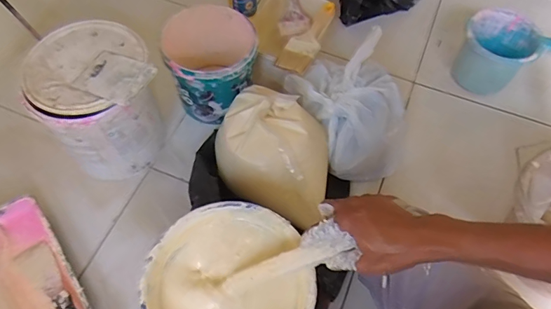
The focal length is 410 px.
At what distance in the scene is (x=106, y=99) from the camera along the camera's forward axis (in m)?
0.574

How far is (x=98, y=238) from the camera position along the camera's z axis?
2.246 feet

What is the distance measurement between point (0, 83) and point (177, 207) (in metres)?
0.489

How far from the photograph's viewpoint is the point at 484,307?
0.450m

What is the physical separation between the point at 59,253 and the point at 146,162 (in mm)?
206

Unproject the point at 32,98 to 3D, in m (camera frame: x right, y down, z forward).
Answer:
(-0.341, -0.079, 0.574)

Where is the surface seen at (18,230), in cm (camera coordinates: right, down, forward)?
(-41.7, 12.4, 66.3)

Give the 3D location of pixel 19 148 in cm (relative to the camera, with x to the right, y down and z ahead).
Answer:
(-48.0, -1.2, 76.5)

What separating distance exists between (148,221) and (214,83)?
0.861 feet

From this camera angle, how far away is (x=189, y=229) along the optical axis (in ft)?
1.698

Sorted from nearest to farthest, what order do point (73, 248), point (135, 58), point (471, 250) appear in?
point (471, 250) < point (135, 58) < point (73, 248)

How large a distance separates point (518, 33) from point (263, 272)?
0.735m

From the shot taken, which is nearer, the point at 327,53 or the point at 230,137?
the point at 230,137

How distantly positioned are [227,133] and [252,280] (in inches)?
10.82

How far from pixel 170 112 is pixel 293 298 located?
0.467 m

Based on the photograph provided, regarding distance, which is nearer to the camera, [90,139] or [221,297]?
[221,297]

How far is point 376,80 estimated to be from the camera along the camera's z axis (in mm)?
707

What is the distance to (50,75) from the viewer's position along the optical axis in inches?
23.64

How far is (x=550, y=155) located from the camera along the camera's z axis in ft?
2.045

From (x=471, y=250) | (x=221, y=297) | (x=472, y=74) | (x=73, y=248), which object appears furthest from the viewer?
(x=472, y=74)

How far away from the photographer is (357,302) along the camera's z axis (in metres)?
0.635

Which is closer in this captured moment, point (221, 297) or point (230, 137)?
point (221, 297)

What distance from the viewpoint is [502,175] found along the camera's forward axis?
78.8 centimetres
